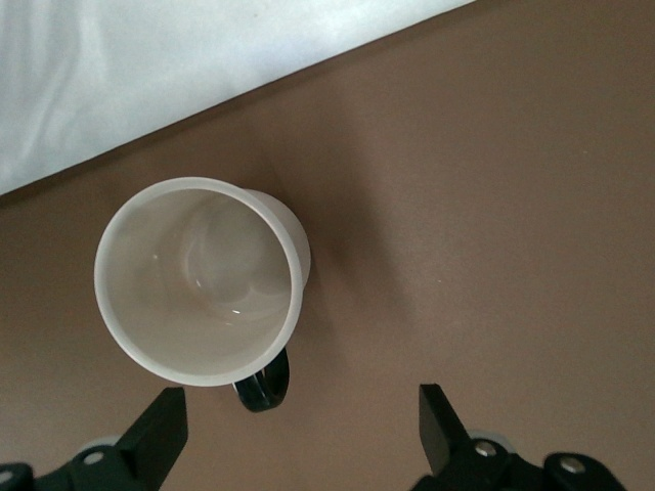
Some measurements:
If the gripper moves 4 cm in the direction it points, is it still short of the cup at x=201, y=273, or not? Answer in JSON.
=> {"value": true}
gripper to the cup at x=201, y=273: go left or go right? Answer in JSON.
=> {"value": "left"}
